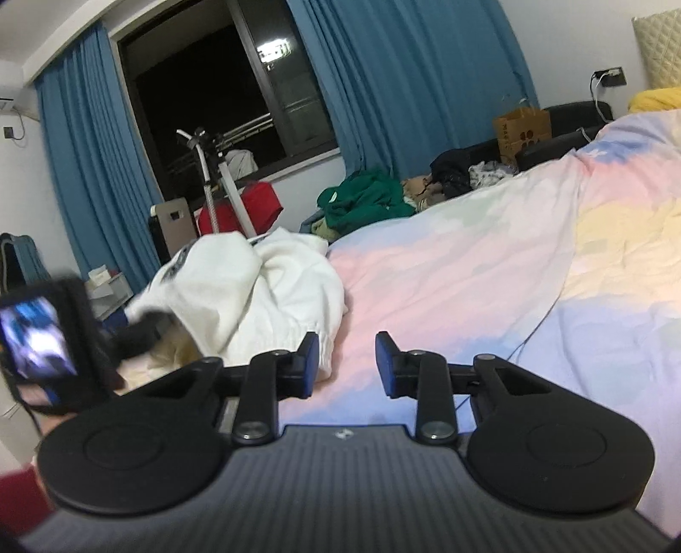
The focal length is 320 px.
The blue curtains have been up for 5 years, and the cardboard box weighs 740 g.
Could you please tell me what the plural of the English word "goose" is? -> The plural of "goose" is "geese".
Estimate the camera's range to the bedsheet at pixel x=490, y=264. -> About 0.38m.
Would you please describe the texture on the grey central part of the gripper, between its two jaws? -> Fine parallel ridges
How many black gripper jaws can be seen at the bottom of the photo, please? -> Two jaws
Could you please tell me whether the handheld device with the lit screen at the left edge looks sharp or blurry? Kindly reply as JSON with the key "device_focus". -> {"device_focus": "blurry"}
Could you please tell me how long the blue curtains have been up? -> The blue curtains have been up for 5 years.
